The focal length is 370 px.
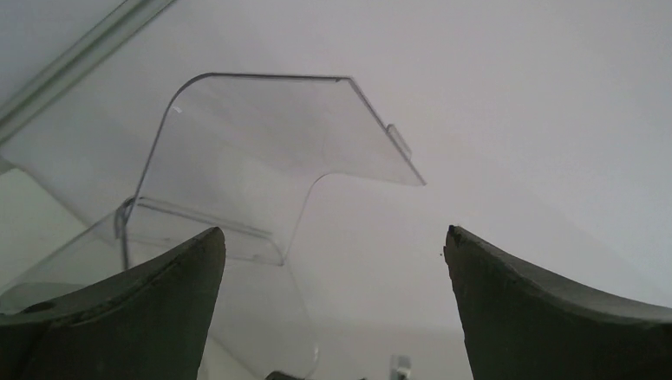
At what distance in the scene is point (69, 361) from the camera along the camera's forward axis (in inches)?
2.49

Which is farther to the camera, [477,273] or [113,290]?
[477,273]

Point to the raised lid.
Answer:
[298,128]

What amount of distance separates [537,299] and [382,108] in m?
0.51

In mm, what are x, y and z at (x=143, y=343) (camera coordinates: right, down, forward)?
(-45, 36, 87)

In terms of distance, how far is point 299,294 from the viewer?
71.4 centimetres

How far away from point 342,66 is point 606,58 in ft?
1.28

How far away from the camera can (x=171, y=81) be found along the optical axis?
539 mm

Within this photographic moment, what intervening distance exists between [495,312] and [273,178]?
1.733 feet

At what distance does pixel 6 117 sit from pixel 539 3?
774 mm

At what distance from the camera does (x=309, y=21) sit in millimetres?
508

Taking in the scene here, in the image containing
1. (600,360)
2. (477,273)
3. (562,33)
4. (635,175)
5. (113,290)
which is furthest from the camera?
(635,175)

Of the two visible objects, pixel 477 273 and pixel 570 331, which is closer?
pixel 570 331

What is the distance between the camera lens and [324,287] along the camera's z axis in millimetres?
708

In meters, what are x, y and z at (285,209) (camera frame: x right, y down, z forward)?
(-0.085, 0.034, 0.632)

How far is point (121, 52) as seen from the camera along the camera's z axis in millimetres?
521

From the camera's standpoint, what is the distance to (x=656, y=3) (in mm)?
517

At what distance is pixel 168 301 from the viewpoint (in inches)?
3.90
